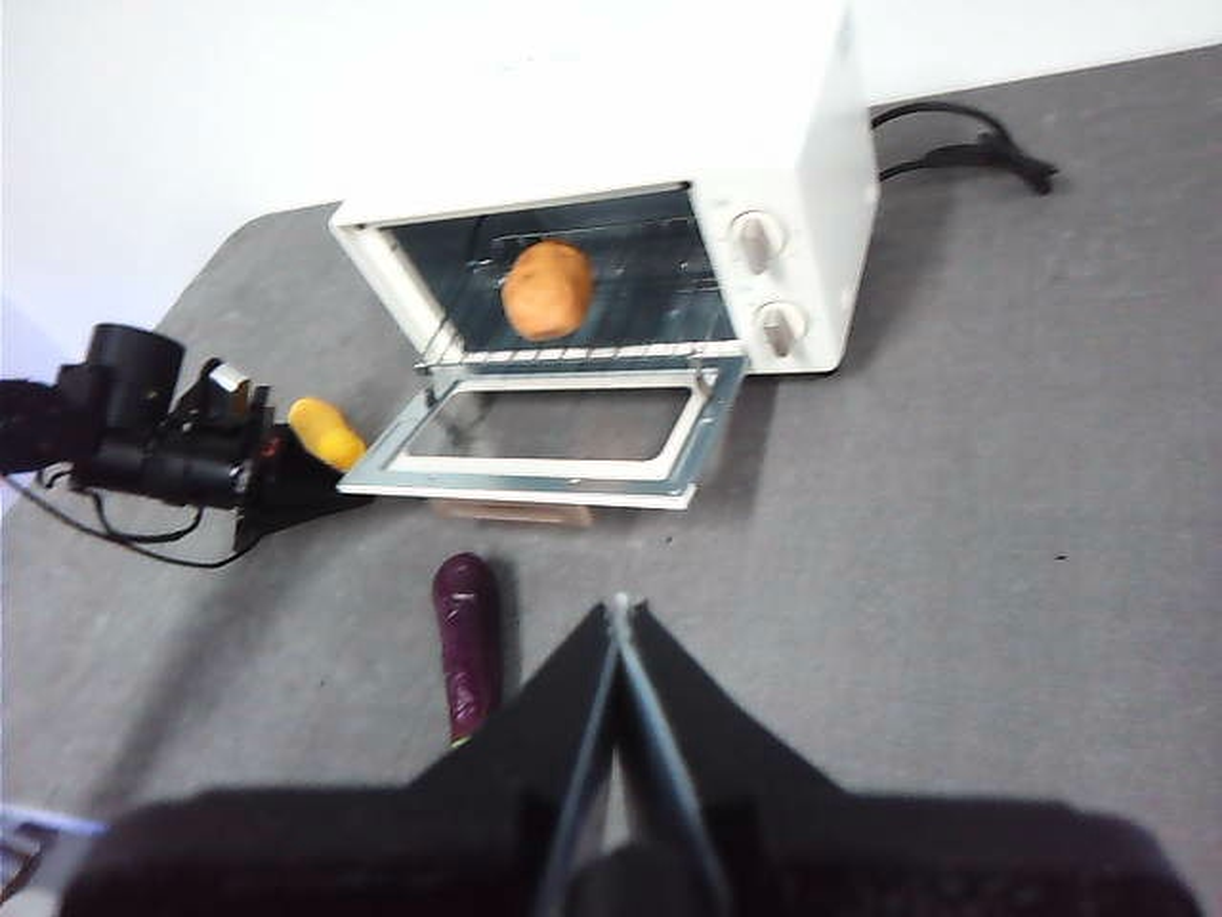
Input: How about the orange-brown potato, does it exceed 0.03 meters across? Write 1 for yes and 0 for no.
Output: 1
